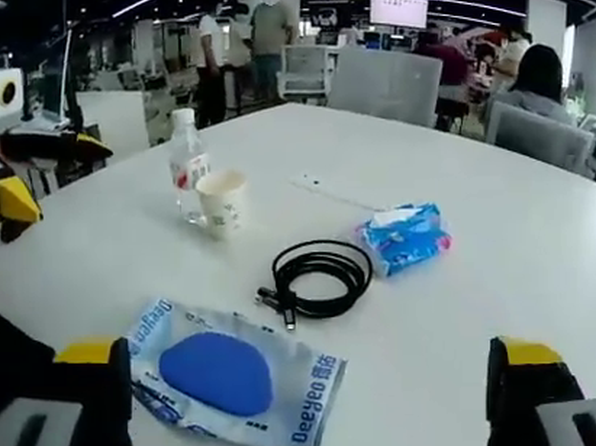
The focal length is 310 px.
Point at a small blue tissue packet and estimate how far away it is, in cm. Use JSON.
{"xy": [400, 235], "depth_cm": 40.0}
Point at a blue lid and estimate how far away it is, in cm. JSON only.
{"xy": [235, 372], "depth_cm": 25.0}
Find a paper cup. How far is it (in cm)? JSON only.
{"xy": [221, 202], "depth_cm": 40.7}
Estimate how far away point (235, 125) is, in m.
0.993
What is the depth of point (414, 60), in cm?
111.7
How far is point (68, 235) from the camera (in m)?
0.440
